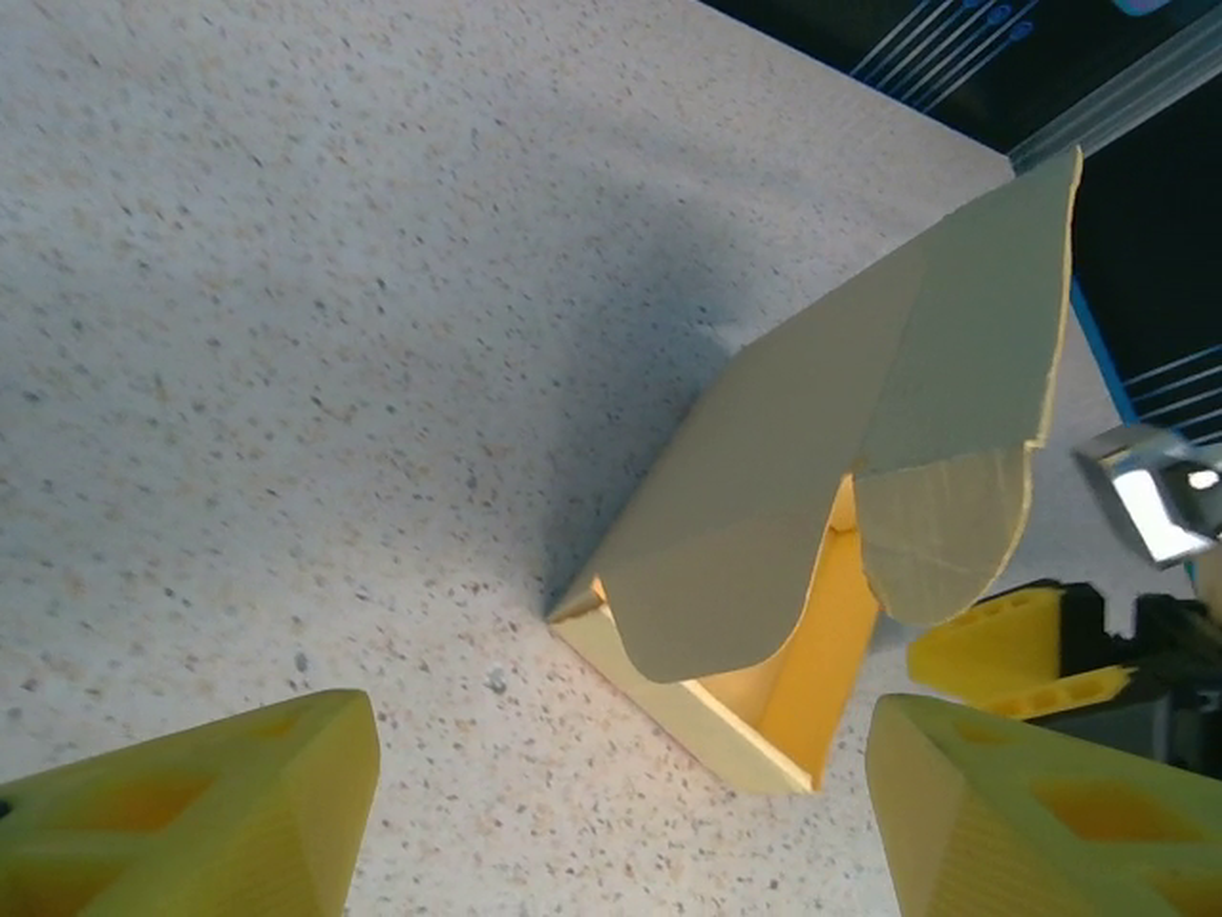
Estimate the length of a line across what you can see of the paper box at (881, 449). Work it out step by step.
Real size: about 20.0 cm
Edges: (651, 715), (1069, 232)
Size in the image = sqrt((1069 - 651)^2 + (715 - 232)^2) = 639 px
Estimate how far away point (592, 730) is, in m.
0.27
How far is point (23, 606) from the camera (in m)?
0.19
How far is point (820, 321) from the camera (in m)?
0.28
